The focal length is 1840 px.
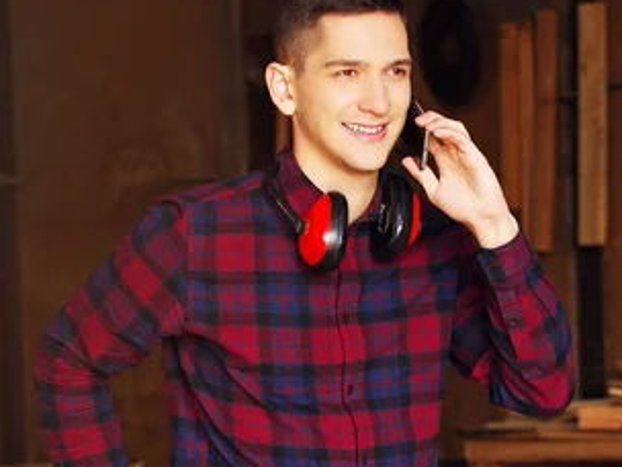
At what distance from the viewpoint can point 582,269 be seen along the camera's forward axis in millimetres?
8419

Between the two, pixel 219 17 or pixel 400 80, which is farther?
pixel 219 17

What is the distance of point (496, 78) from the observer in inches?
339

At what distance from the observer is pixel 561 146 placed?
27.6 ft

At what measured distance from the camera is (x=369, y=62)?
11.0 feet

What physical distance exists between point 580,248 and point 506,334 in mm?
5088

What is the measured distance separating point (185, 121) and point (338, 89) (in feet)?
20.0

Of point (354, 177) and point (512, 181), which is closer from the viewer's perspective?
point (354, 177)

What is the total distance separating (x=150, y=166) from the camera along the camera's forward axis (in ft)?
31.2

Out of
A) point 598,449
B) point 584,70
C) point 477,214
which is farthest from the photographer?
point 584,70

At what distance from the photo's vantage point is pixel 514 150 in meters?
8.40

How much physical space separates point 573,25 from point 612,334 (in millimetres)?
1431

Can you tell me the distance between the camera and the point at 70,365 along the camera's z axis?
11.2ft

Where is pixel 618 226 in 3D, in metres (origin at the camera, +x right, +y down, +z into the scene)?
(1.39, -0.03, 8.29)

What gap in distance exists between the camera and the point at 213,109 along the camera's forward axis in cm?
935

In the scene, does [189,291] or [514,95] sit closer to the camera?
[189,291]

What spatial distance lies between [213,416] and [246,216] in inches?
14.9

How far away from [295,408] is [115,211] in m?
6.35

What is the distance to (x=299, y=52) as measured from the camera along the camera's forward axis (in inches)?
134

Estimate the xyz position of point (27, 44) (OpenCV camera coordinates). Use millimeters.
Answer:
(-1516, -1012, 9891)

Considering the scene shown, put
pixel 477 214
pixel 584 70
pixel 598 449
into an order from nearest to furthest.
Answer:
pixel 477 214, pixel 598 449, pixel 584 70

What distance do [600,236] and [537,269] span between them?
4.91 meters

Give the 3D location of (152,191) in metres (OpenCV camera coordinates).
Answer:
(-0.81, -0.22, 9.47)
